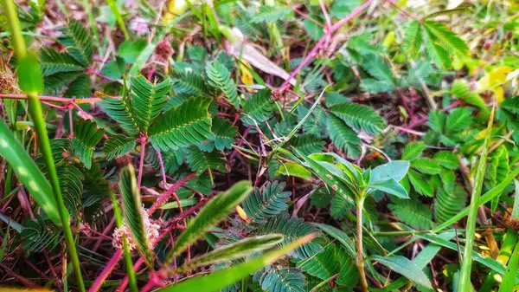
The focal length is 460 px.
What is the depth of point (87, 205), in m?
0.244
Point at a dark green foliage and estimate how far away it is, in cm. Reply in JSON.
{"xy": [182, 126], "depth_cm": 23.5}
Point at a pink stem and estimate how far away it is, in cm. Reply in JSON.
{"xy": [142, 159], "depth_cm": 23.4}
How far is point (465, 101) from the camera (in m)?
0.339
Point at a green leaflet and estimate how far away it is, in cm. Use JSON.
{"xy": [233, 251], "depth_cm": 17.2}
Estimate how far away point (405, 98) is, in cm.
36.2
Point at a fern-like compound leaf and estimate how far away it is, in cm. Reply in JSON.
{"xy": [210, 217], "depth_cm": 17.3}
